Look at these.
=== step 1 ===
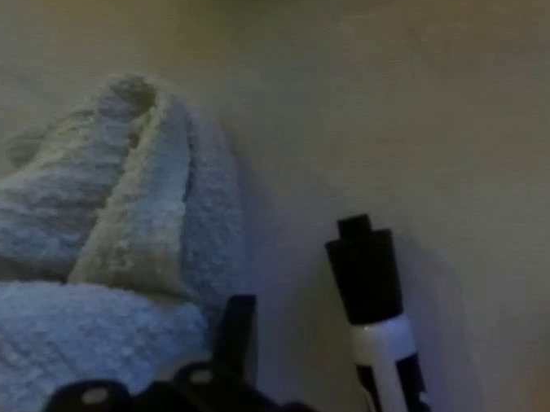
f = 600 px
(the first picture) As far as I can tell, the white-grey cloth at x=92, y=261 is 139 millimetres from the camera.
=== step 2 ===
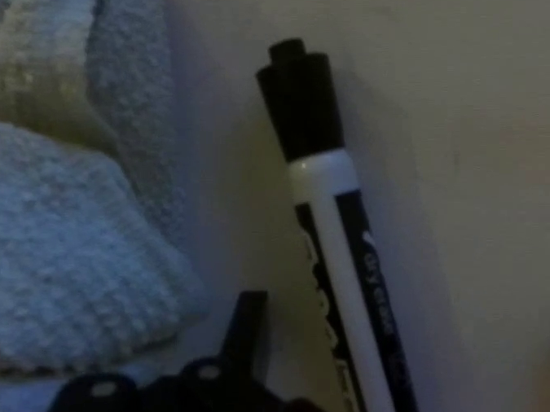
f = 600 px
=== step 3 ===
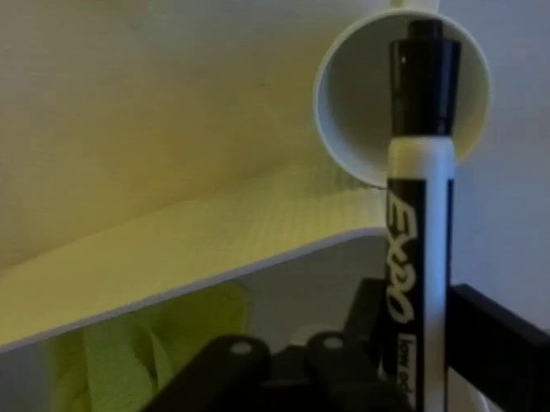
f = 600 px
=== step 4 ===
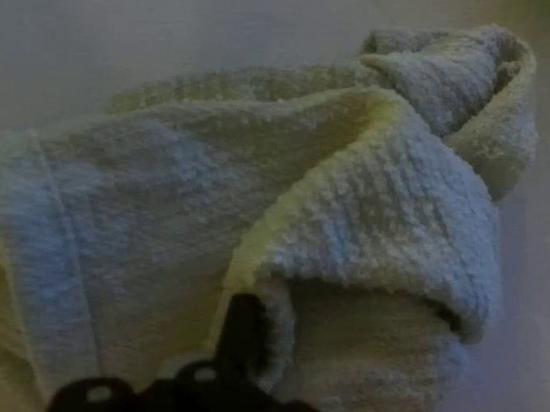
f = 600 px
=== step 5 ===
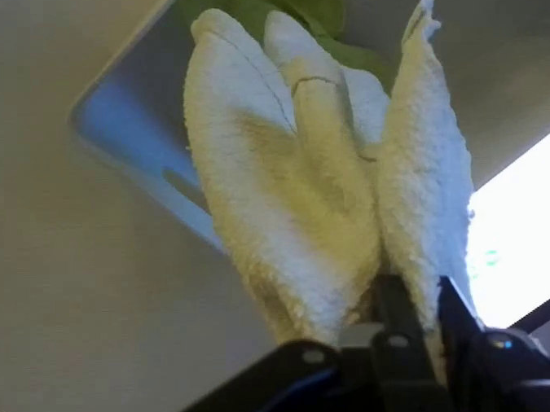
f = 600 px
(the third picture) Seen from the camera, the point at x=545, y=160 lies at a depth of 383 millimetres.
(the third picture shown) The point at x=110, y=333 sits 431 millimetres from the camera.
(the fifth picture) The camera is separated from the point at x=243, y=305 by 782 millimetres.
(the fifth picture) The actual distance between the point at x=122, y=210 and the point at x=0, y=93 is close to 172 millimetres.
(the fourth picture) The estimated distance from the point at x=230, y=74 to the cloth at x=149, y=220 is 51 millimetres.
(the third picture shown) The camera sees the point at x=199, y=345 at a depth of 452 millimetres.
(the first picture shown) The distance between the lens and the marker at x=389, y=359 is 152 millimetres.
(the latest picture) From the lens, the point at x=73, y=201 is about 687 millimetres away.
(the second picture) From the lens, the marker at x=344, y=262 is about 136 millimetres away.
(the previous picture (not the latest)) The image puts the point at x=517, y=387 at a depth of 213 millimetres.
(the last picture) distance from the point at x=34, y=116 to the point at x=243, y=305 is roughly 337 millimetres
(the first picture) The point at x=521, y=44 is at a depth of 163 millimetres.
